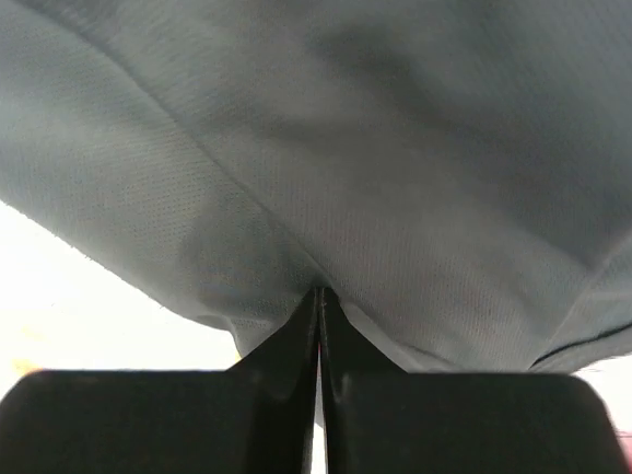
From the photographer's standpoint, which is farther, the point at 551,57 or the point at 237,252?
the point at 237,252

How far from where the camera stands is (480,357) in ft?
0.48

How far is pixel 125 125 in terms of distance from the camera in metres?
0.12

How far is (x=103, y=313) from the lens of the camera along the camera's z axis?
0.591ft

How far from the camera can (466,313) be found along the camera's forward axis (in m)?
0.13

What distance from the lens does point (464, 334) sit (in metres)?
0.14

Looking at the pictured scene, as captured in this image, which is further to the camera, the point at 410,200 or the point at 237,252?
the point at 237,252

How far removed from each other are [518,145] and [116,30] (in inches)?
3.89

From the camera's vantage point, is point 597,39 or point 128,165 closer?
point 597,39

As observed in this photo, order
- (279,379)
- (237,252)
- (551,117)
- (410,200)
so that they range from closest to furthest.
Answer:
(279,379) → (551,117) → (410,200) → (237,252)

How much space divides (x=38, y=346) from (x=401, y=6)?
215mm

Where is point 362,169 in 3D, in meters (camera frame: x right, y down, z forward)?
(0.012, -0.018, 0.113)

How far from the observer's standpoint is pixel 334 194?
0.12 m

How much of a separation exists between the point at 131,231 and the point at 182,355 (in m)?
0.07

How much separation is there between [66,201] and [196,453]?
13.2cm

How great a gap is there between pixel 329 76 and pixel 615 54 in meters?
0.06

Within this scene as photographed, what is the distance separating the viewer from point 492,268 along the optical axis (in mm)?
122

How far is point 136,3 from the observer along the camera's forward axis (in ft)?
0.32

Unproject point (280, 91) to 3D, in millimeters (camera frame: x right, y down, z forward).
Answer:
(-9, -35, 105)

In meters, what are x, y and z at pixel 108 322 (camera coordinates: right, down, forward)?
(-0.088, 0.036, 0.183)

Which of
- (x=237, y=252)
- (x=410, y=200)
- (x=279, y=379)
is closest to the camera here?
(x=279, y=379)

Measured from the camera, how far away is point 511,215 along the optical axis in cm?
11.2

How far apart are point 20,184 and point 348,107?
107 millimetres
